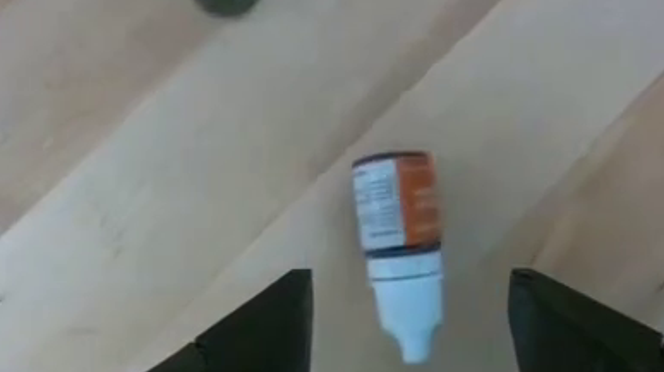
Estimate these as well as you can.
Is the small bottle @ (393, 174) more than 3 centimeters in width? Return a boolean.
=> False
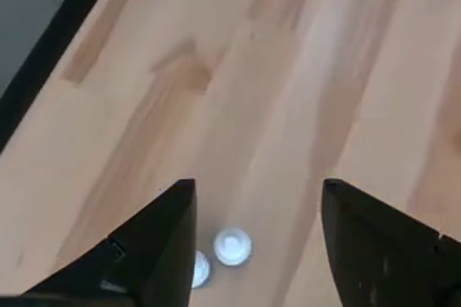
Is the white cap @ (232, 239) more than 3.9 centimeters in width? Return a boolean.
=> False
